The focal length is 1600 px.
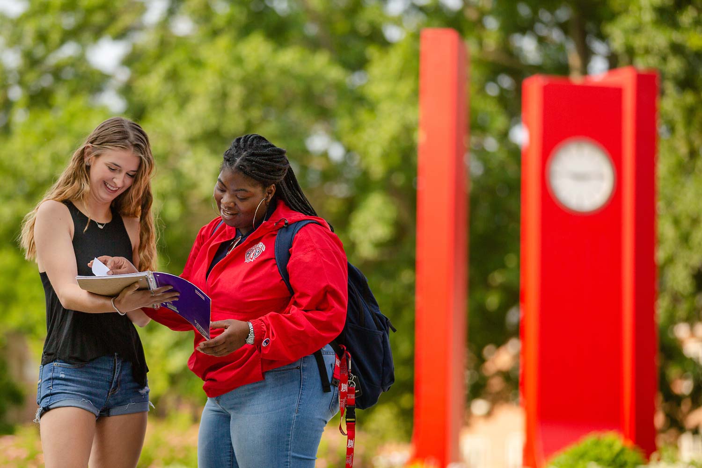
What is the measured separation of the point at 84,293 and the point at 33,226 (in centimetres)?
39

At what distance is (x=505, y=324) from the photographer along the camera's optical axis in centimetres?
2375

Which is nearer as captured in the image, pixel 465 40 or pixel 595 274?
pixel 595 274

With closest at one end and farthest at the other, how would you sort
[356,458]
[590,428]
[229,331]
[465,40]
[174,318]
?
[229,331] → [174,318] → [590,428] → [356,458] → [465,40]

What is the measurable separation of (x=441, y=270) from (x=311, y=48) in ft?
36.9

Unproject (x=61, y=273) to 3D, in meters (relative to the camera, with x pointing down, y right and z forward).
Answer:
(0.11, -0.78, 4.27)

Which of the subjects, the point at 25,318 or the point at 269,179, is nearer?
the point at 269,179

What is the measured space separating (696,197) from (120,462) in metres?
14.6

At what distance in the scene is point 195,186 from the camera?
1994 centimetres

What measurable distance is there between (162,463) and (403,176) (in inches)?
332

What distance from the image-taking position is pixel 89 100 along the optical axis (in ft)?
79.9

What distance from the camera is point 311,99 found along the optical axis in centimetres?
2125

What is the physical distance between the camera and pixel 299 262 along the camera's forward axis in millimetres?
3980

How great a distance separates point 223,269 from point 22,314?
18.8m

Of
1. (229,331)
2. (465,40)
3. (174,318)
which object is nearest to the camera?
(229,331)

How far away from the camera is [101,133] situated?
459 centimetres

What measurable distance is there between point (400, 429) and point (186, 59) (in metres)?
6.64

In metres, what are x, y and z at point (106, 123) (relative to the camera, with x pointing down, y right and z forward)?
(-0.32, -0.71, 4.65)

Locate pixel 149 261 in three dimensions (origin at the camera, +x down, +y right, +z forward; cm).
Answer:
(8, -61, 483)

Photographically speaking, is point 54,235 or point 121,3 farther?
point 121,3

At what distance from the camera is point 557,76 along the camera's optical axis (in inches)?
896

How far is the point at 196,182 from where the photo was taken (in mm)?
19625

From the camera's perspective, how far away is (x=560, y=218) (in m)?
13.7
